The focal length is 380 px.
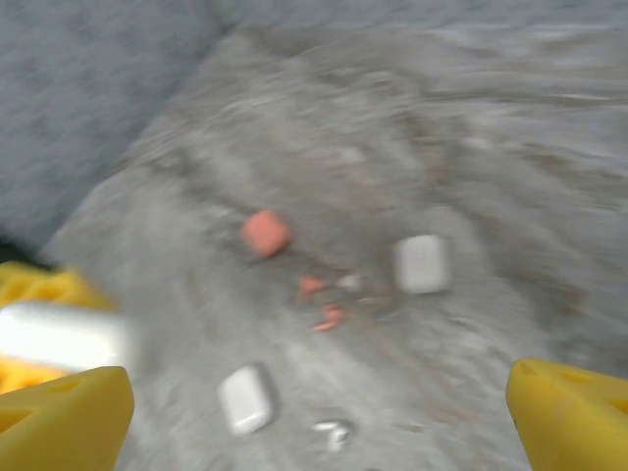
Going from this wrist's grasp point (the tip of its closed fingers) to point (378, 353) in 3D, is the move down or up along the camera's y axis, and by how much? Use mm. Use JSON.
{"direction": "down", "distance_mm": 75}

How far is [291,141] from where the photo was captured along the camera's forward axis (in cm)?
55.3

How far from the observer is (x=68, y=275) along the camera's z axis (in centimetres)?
16.6

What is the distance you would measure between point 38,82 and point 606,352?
83.0 centimetres

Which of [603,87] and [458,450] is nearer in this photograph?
[458,450]

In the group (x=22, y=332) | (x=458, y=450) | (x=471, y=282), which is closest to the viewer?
(x=22, y=332)

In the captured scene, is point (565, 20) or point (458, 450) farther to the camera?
point (565, 20)

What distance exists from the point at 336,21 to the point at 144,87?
1.305 feet

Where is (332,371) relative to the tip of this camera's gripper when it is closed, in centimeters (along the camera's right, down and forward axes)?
(1.5, 9.4, 27.3)

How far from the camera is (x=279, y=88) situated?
2.069 feet

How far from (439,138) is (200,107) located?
43.7cm

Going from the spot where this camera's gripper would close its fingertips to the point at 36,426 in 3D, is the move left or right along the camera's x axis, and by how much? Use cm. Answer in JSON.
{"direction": "left", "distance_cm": 4.9}

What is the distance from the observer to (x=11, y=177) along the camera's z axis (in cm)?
62.9

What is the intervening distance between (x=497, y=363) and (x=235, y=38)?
2.468 feet

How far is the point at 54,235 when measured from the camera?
644 mm

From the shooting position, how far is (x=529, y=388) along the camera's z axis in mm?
85

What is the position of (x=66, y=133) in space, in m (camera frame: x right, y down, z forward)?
(-0.443, -0.182, 0.676)

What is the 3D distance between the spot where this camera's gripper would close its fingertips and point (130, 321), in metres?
0.086

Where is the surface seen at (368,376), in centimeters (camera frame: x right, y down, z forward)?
(4.9, 12.9, 35.2)

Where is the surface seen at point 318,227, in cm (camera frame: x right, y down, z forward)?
(0.4, -1.0, 45.9)

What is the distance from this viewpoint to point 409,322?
0.363 m

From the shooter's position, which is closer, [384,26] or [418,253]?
[418,253]

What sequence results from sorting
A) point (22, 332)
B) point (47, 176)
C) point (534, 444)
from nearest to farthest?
point (534, 444) → point (22, 332) → point (47, 176)

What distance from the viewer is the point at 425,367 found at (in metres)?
0.339

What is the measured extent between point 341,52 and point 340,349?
481 mm

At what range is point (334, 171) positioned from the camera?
0.495 metres

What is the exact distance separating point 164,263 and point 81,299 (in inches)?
14.65
